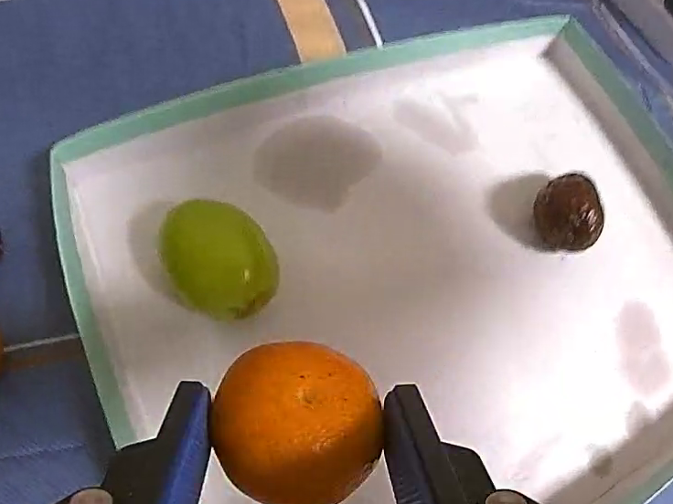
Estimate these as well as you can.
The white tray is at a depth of 248 millimetres.
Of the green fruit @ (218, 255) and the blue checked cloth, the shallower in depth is the green fruit.
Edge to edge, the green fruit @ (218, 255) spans 37 millimetres.
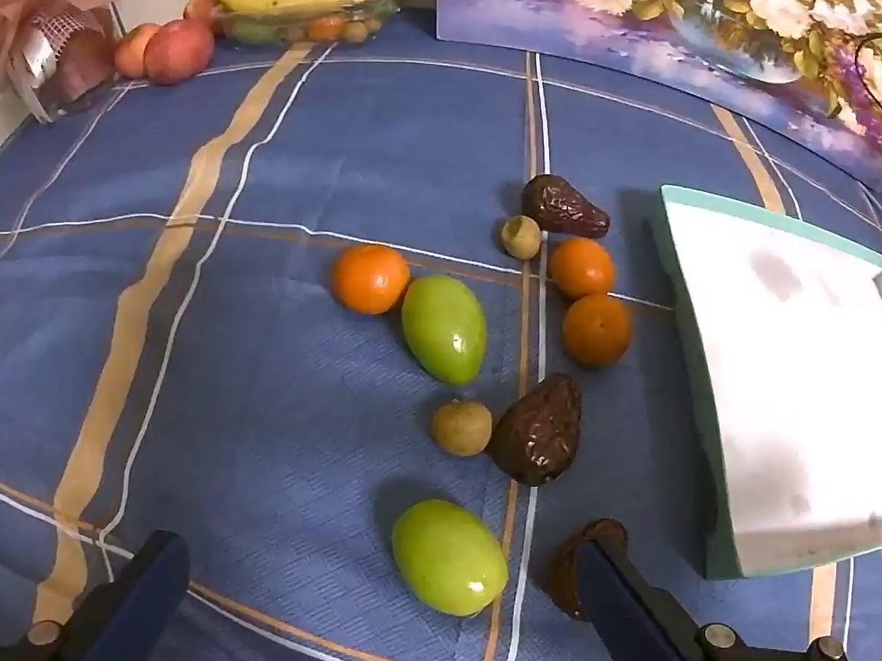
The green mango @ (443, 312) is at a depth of 197 millimetres.
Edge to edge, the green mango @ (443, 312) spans 37 millimetres.
